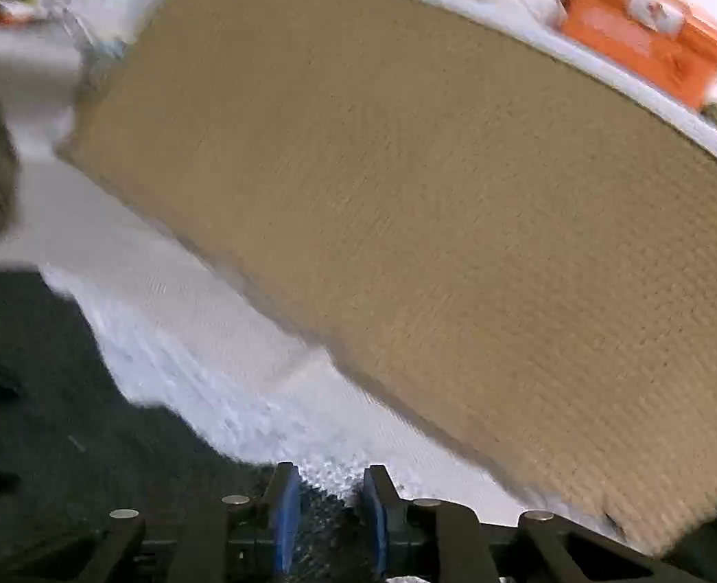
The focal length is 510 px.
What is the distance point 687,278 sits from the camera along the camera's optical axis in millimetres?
369

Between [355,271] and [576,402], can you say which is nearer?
[576,402]

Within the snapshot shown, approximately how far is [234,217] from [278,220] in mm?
61

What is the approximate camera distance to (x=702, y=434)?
1.166 feet

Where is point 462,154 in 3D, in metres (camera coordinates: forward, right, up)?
(0.471, 0.099, 0.132)

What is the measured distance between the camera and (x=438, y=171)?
0.482 metres

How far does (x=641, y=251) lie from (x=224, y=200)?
1.533 ft

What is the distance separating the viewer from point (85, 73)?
0.661 meters

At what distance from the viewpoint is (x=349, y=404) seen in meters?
0.478

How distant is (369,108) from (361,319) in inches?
9.35

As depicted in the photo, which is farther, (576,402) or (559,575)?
(576,402)

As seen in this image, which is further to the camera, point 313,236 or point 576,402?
point 313,236

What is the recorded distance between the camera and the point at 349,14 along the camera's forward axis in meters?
0.568

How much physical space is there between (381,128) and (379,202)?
0.089 meters

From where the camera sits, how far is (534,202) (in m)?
0.432

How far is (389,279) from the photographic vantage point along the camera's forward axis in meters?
0.501

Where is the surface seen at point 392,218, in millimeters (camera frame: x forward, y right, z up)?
(505, 34, 73)

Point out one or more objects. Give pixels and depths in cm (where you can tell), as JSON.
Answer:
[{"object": "dark knit", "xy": [90, 413]}, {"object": "orange case", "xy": [647, 33], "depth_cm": 45.5}]
